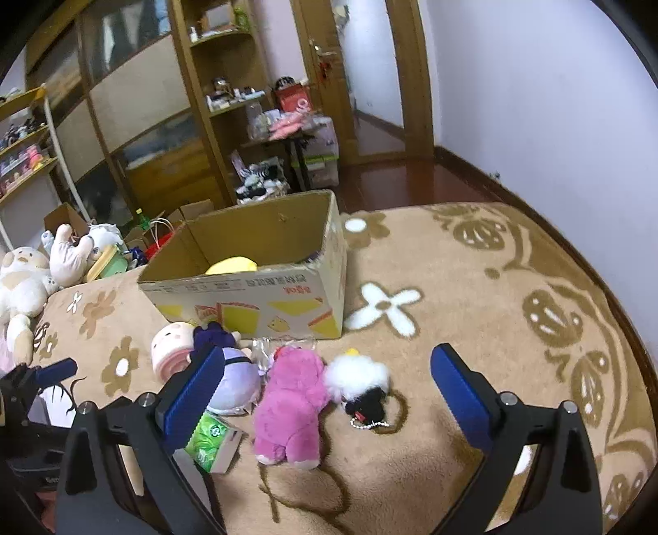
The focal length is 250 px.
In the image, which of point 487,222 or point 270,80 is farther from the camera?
point 270,80

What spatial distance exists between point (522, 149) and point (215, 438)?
4.994ft

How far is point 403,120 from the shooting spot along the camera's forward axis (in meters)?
1.646

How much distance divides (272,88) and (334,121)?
1.755 feet

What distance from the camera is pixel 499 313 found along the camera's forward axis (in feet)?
0.801

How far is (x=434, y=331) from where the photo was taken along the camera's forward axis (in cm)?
25.2

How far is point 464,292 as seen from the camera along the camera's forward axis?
0.276 metres

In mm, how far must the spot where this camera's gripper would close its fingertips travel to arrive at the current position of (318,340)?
156

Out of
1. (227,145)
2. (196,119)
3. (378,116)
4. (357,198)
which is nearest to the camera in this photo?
(196,119)

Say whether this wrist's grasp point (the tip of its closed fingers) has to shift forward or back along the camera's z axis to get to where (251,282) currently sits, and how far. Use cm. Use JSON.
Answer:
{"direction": "forward", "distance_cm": 9.4}

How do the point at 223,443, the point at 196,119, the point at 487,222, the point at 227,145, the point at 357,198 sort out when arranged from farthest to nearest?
the point at 357,198
the point at 227,145
the point at 196,119
the point at 487,222
the point at 223,443

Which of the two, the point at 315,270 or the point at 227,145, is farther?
the point at 227,145

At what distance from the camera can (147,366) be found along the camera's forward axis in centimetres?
28.5

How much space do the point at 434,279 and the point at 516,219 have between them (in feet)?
0.869

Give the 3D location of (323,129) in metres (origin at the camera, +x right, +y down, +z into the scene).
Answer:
(-0.026, -0.830, 1.308)

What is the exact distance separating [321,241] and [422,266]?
0.471ft

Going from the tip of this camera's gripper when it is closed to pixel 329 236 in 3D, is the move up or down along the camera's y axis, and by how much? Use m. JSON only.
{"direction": "up", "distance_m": 0.073}

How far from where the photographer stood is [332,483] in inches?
6.38

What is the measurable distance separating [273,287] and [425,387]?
0.171 m

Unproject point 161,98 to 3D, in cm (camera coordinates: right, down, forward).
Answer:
(-86.7, -90.6, 86.1)

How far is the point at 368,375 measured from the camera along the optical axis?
19.3 centimetres

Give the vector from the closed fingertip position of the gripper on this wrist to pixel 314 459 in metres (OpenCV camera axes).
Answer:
(-0.012, 0.112, 0.033)

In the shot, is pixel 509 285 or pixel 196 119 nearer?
pixel 509 285

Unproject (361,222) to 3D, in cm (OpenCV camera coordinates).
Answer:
(5.7, -8.8, 42.8)

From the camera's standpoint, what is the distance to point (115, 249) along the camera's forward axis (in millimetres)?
746

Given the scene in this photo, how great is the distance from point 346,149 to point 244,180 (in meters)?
0.884

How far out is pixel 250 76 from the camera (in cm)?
107.5
